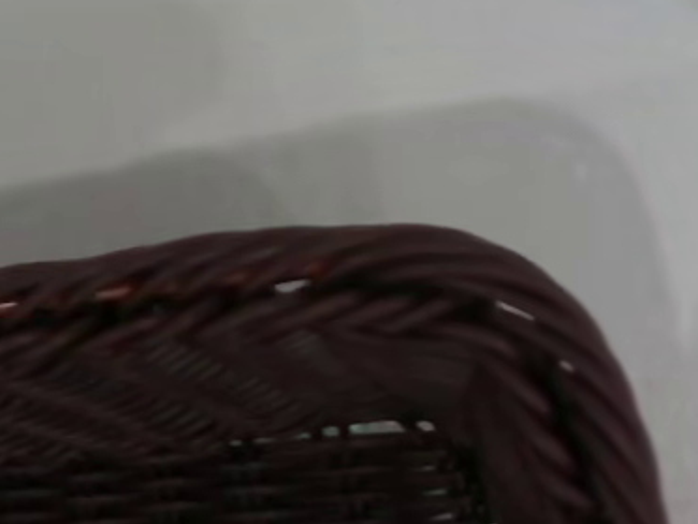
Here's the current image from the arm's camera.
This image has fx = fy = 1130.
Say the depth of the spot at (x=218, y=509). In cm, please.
Maybe 28.6 cm.

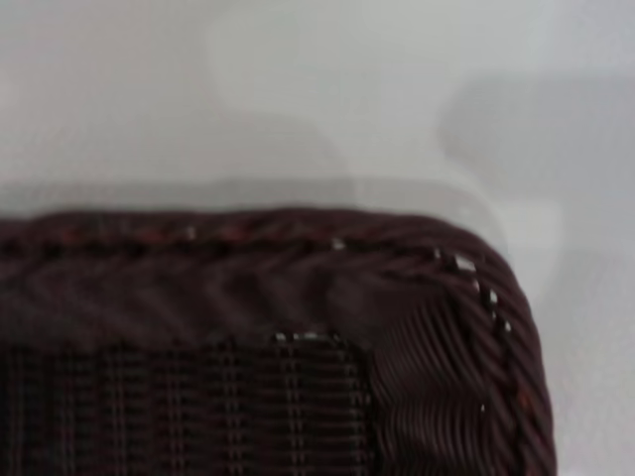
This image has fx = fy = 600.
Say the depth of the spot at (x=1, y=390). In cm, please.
Maybe 26.7 cm.

